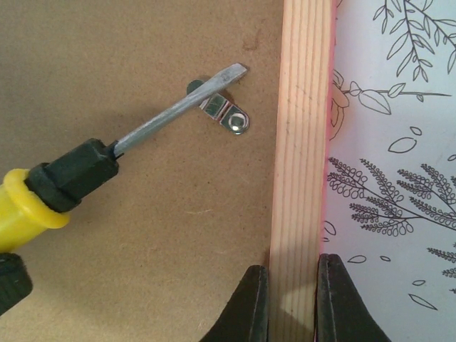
**Estimate the straight-line distance from the gripper tips to the small metal clip. Tell me briefly.**
It measures 5.7 centimetres.

**Starting from the current fingertip position, how should the arm move in the gripper frame to reach the screwdriver? Tell me briefly.**
Roughly 6.3 centimetres left, 3.2 centimetres up and 0.9 centimetres back.

